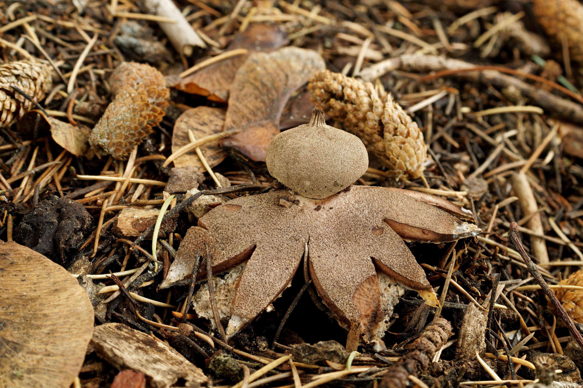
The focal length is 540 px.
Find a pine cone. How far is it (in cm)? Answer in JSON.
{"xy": [372, 121], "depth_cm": 11.5}
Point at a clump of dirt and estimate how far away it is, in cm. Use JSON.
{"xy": [55, 229], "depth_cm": 9.8}
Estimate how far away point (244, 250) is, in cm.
9.4
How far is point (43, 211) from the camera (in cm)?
9.9
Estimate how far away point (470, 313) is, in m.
0.098
